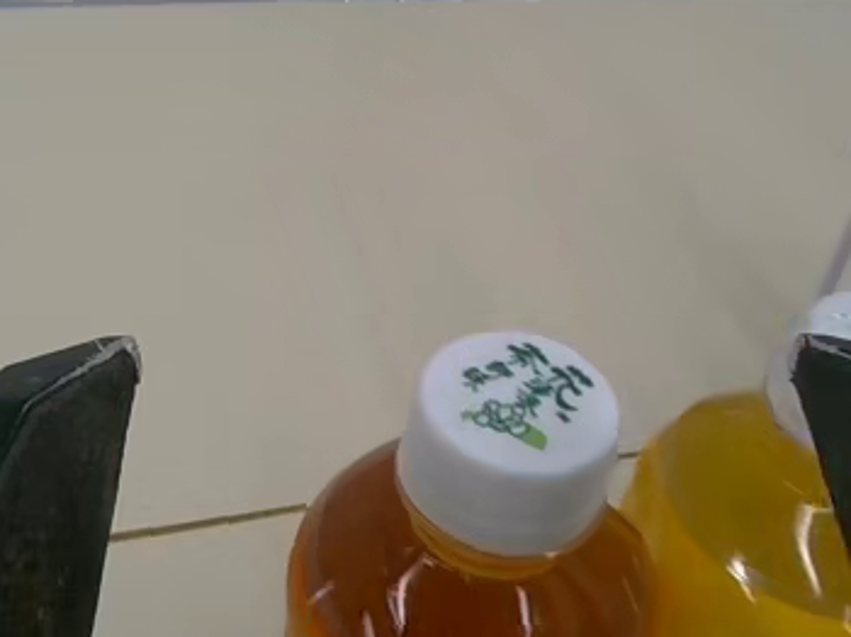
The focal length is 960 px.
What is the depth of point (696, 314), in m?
0.39
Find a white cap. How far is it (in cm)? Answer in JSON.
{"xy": [506, 458], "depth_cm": 12.4}
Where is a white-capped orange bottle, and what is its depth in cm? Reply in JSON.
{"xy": [468, 579], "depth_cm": 13.8}
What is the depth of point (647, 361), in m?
0.37
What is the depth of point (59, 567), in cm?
7.7
